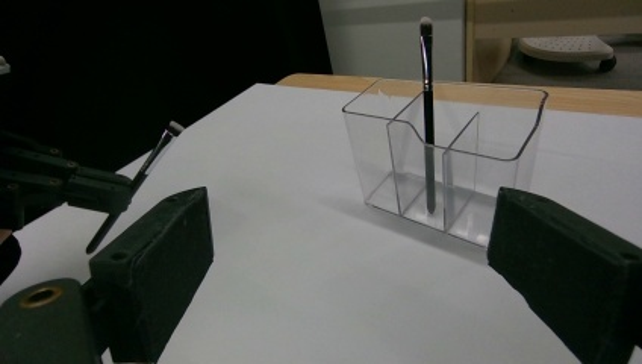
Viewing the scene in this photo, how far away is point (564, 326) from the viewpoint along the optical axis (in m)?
0.074

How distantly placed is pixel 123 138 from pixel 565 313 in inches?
53.74

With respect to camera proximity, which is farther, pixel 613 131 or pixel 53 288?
pixel 613 131

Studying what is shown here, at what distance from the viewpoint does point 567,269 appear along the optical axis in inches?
2.82

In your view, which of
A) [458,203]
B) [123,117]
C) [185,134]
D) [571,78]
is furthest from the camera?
[571,78]

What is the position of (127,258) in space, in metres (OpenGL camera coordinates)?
(-0.036, -0.014, -0.061)

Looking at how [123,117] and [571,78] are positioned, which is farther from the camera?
[571,78]

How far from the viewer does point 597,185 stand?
0.264 m

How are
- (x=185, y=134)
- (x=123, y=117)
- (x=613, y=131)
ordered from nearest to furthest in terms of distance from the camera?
(x=613, y=131) → (x=185, y=134) → (x=123, y=117)

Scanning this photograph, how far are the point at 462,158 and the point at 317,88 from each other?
0.450 metres

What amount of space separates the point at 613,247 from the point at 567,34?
143.6 cm

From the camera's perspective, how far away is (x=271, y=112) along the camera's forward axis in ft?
1.767

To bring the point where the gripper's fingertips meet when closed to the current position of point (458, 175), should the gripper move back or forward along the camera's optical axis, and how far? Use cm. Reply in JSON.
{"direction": "forward", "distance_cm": 10.5}

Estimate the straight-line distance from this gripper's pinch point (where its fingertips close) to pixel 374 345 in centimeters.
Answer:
14.0

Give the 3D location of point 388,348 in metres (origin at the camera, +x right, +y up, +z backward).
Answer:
(0.044, -0.105, -0.207)

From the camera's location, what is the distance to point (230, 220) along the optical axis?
13.68 inches

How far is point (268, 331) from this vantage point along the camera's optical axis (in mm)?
237

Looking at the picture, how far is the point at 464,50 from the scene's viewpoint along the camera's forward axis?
135.5 centimetres

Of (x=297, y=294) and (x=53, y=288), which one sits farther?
(x=297, y=294)

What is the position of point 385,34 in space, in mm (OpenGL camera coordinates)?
(302, 681, -1500)

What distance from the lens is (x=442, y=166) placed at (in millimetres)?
220

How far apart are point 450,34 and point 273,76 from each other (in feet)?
2.732

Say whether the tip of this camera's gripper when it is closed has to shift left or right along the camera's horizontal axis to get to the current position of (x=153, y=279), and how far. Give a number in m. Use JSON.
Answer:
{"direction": "left", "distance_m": 0.043}

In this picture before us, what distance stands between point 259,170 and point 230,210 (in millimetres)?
70

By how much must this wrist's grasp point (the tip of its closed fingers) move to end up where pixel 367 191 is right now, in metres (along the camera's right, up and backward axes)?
(0.034, 0.000, -0.187)

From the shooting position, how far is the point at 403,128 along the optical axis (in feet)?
0.733

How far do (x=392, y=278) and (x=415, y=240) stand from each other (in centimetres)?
4.0
